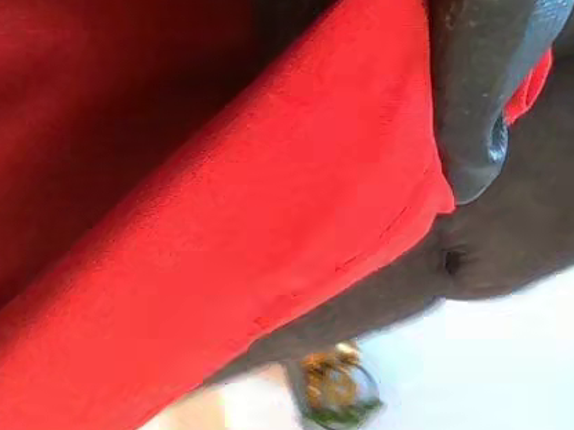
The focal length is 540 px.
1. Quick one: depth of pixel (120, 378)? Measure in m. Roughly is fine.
The camera is 0.07 m from pixel (120, 378).
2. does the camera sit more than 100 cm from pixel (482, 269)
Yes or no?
No
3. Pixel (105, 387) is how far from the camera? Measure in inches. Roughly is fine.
About 3 in.
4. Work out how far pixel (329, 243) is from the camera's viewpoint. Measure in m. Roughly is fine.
It's roughly 0.07 m from the lens.
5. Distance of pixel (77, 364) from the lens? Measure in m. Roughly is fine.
Somewhere near 0.07 m.
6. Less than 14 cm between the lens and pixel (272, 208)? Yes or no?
Yes
